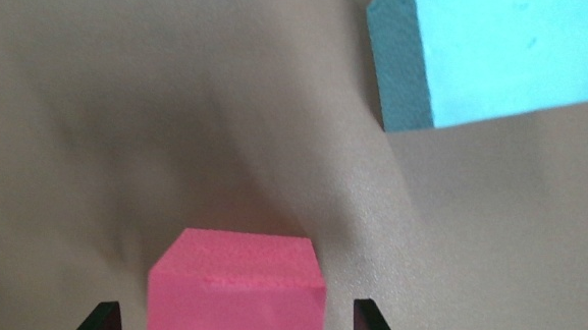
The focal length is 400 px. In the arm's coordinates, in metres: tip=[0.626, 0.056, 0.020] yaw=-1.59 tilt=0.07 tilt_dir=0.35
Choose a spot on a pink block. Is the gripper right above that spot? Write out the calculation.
Pink block: pixel (237, 297)
Spot straight below the gripper: (238, 304)
Gap right in the picture ≈ 0.003 m
Gap up in the picture ≈ 0.016 m
Picture right, in the arm's axes = (cos(yaw), sin(yaw)) = (cos(-1.59), sin(-1.59)) = (-0.019, -1.000)
Picture up, in the arm's axes = (-sin(yaw), cos(yaw)) = (1.000, -0.019)
Move = gap right × picture right + gap up × picture up = 0.003 × (-0.019, -1.000) + 0.016 × (1.000, -0.019) = (0.016, -0.003) m
New position = tip + move = (0.626, 0.056) + (0.016, -0.003) = (0.642, 0.053) m
Length of the move = √(0.016² + (-0.003)²) = 0.016 m
Lined up (within 0.02 m)? 0.016 < 0.02, so yes
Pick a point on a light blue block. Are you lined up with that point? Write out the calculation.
Light blue block: pixel (478, 17)
Spot straight below the gripper: (238, 304)
Gap right in the picture ≈ 0.081 m
Gap up in the picture ≈ 0.106 m
Picture right, in the arm's axes = (cos(yaw), sin(yaw)) = (cos(-1.59), sin(-1.59)) = (-0.019, -1.000)
Picture up, in the arm's axes = (-sin(yaw), cos(yaw)) = (1.000, -0.019)
Move = gap right × picture right + gap up × picture up = 0.081 × (-0.019, -1.000) + 0.106 × (1.000, -0.019) = (0.104, -0.083) m
New position = tip + move = (0.626, 0.056) + (0.104, -0.083) = (0.730, -0.027) m
Length of the move = √(0.104² + (-0.083)²) = 0.133 m
Lined up (within 0.02 m)? 0.133 ≥ 0.02, so no
